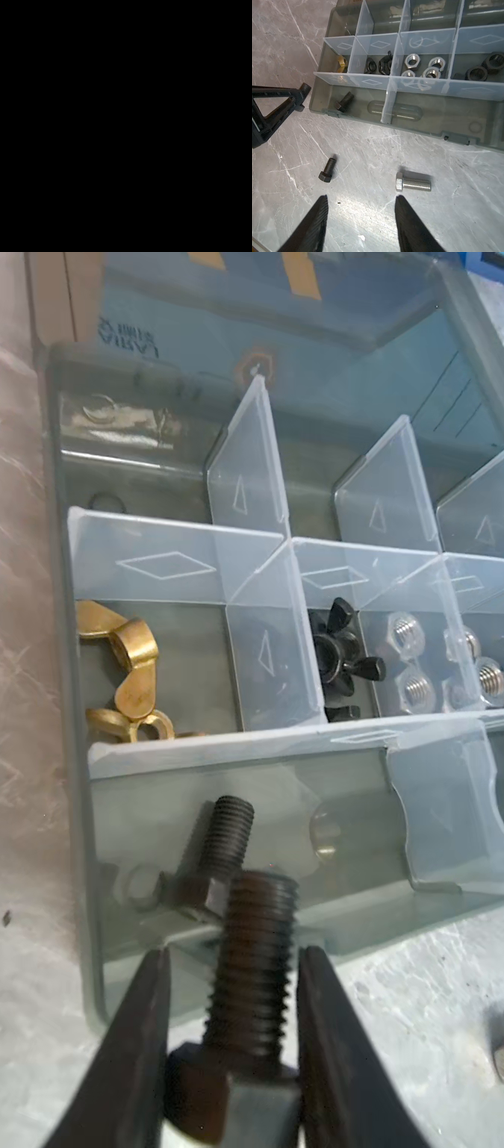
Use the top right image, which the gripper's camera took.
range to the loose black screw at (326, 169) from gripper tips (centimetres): 19.3
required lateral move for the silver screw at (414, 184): right
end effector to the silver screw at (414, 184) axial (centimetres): 8.5
